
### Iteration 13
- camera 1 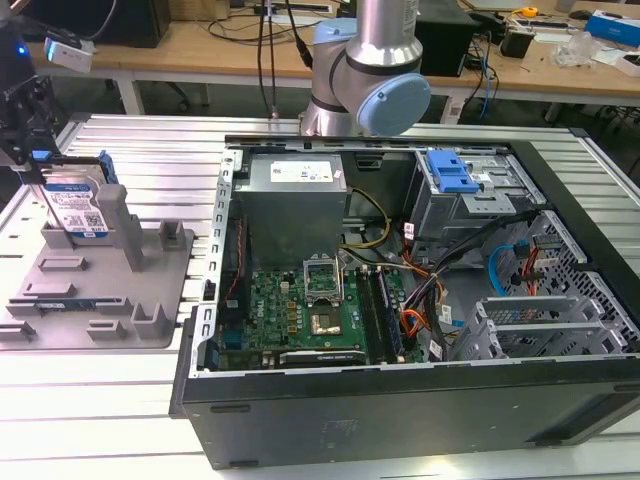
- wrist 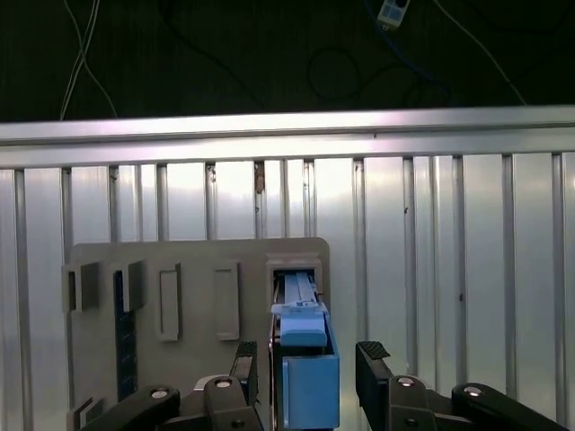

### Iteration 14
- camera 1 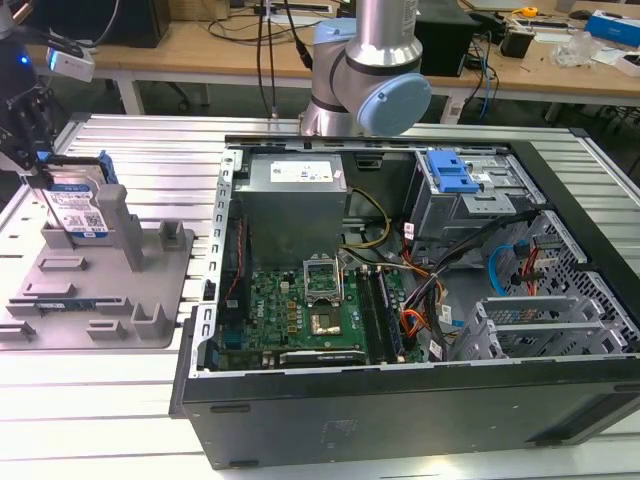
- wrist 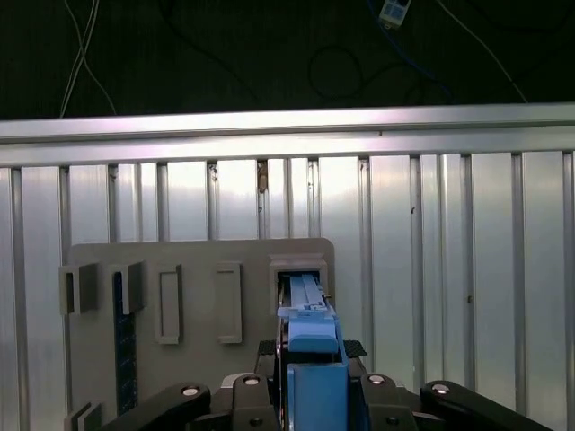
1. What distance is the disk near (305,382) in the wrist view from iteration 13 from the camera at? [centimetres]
About 12.7 cm
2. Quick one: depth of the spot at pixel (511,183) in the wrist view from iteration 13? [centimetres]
About 28.3 cm
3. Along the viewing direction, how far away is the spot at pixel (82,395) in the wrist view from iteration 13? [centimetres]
About 28.5 cm
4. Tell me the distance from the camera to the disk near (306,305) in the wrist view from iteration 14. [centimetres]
About 15.6 cm
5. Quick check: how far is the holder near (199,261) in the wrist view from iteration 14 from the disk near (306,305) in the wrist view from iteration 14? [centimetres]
About 13.8 cm
